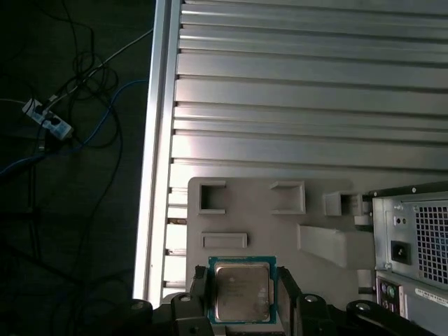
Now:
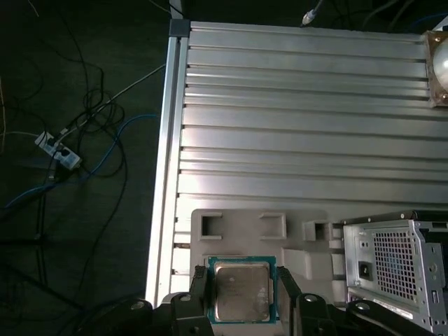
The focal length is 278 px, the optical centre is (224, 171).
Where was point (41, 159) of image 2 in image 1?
[30, 128]
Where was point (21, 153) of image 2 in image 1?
[7, 122]
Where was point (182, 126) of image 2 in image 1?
[176, 76]
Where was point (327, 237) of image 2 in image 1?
[353, 212]
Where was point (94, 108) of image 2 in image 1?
[85, 73]
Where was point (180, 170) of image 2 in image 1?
[175, 130]
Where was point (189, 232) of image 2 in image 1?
[185, 205]
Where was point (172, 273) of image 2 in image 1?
[166, 253]
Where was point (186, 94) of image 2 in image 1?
[181, 37]
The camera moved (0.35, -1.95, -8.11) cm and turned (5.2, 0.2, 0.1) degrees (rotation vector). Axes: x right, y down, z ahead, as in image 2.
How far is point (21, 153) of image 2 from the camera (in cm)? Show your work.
In image 1: (7, 122)
Lens distortion: small
Corrected for the turn = (7, 122) rotated by (-5.2, -0.2, -0.1) degrees = (8, 148)
Disparity in x = 8 - 21 = -13 px
Pixels from centre = 8 - 224 = -216 px
Depth = (focal length × move right - pixels from centre × move ahead) / disparity = (278 × 0.35 - (-216) × (-8.11)) / (-13) = (97.3 - 1751.76) / (-13) = -1654.46 / (-13) = 127.3 cm
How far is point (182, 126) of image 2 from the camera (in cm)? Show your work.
In image 1: (176, 76)
Lens distortion: small
Corrected for the turn = (176, 76) rotated by (-5.2, -0.2, -0.1) degrees = (176, 103)
Disparity in y = 103 - 126 = -23 px
Pixels from centre = 103 - 171 = -68 px
Depth = (focal length × move down - pixels from centre × move ahead) / disparity = (278 × (-1.95) - (-68) × (-8.11)) / (-23) = (-542.1 - 551.48) / (-23) = -1093.58 / (-23) = 47.5 cm
